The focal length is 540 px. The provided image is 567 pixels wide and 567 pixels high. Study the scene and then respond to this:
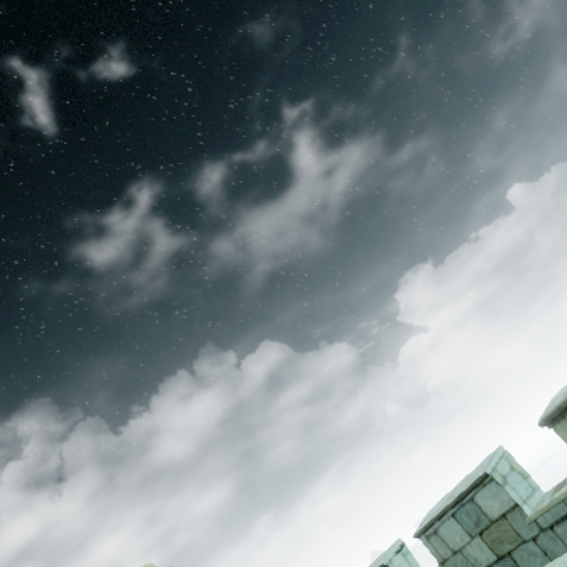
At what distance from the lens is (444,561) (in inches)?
344

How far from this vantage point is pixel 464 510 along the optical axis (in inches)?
320

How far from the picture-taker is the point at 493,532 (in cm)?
780

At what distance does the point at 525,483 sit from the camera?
7.68 m

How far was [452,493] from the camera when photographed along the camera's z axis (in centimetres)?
868

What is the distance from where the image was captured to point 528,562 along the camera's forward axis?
7433mm

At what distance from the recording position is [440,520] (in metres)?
8.58

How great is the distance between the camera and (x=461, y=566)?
27.8 feet

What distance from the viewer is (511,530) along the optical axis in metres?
7.53
